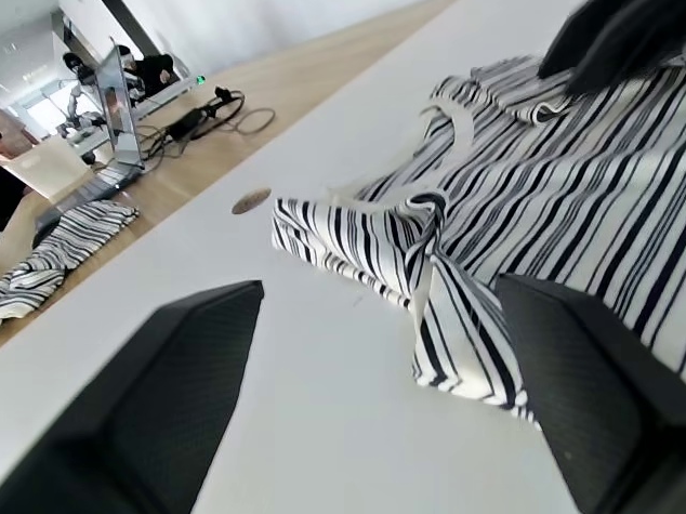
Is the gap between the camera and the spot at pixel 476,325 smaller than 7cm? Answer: Nope
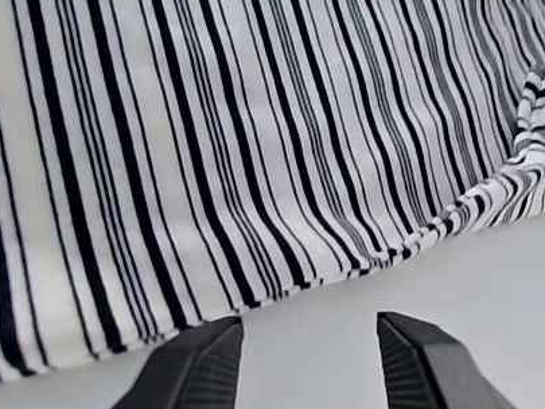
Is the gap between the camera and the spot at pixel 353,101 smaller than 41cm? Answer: Yep
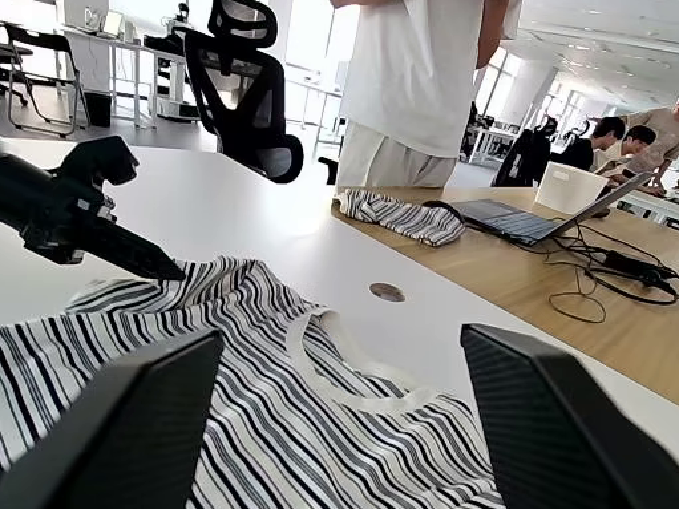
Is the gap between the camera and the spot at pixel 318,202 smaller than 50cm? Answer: Nope
